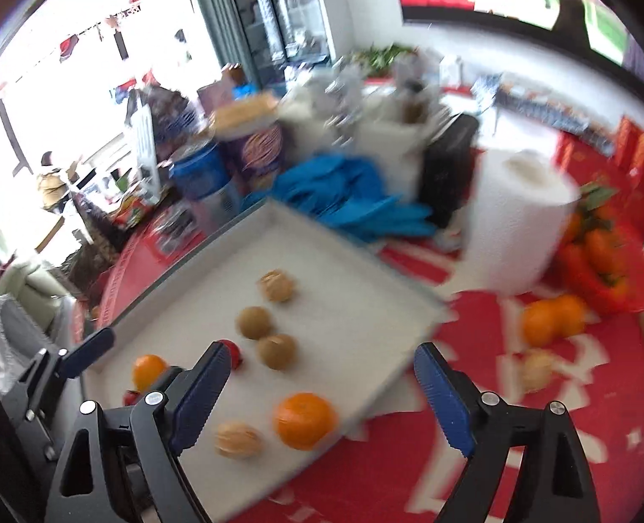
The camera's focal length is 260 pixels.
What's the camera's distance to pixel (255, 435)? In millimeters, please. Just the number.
136
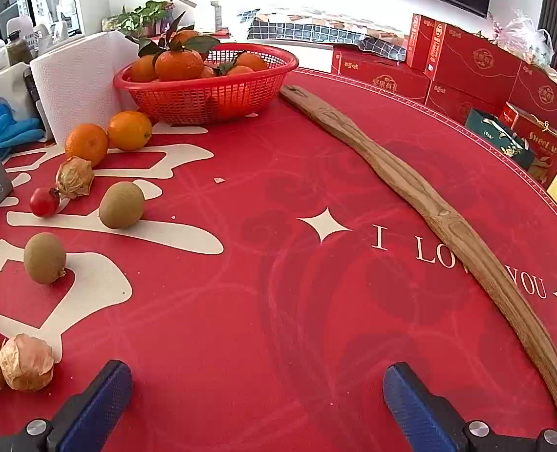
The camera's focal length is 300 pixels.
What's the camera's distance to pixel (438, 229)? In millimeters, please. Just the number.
164
